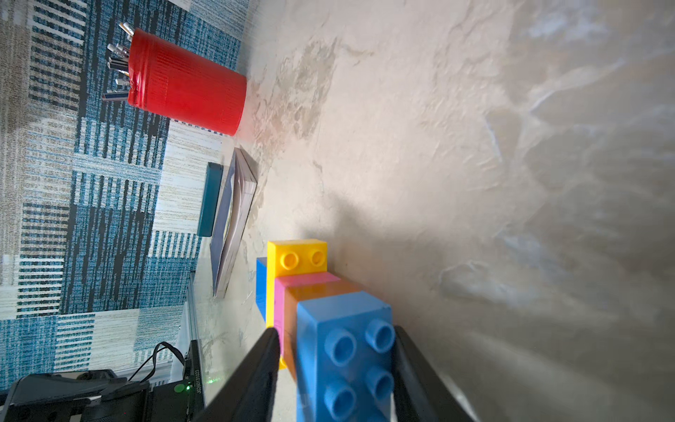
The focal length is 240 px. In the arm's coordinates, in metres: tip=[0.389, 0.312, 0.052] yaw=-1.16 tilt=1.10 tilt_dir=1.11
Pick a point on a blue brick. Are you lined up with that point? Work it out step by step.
Blue brick: at (345, 330)
Spot straight below the gripper: (335, 344)
Offset right in the picture ≈ 0.020 m
Offset up in the picture ≈ 0.009 m
Picture right, in the arm's axes = (cos(yaw), sin(yaw)) = (cos(-1.16), sin(-1.16)) = (0.399, -0.917)
Picture up, in the arm's axes = (-sin(yaw), cos(yaw)) = (0.917, 0.399)
Move = offset right × picture right + offset up × picture up = 0.020 × (0.399, -0.917) + 0.009 × (0.917, 0.399) = (0.016, -0.015) m
New position = tip + move = (0.389, 0.312) + (0.016, -0.015) = (0.405, 0.297) m
Length of the move = √(0.016² + (-0.015)²) = 0.022 m
Lined up (within 0.02 m)? 0.022 ≥ 0.02, so no
